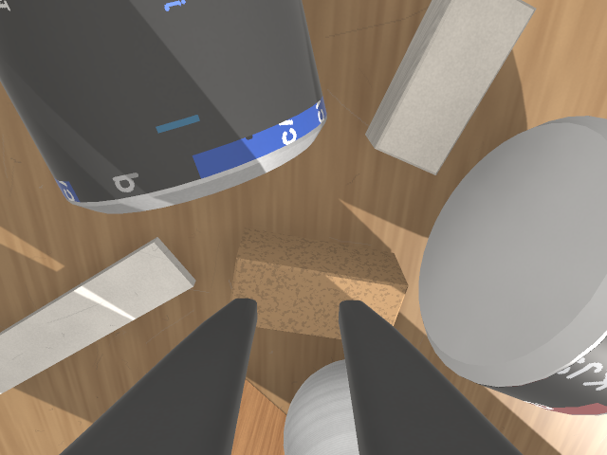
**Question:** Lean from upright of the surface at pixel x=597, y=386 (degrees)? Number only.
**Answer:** 74

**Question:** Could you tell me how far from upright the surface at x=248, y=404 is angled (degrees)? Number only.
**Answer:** 13

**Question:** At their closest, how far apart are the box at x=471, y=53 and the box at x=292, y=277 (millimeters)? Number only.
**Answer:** 42

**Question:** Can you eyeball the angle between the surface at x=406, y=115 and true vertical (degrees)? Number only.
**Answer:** 90

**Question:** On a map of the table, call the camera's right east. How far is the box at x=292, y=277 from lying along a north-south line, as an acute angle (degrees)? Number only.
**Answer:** 77

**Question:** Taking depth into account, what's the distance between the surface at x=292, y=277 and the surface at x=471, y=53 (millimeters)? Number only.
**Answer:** 93

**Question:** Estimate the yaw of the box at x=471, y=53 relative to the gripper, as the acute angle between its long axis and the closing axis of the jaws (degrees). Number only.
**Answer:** 68

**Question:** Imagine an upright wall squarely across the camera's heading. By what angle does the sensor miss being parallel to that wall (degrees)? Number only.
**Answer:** 64

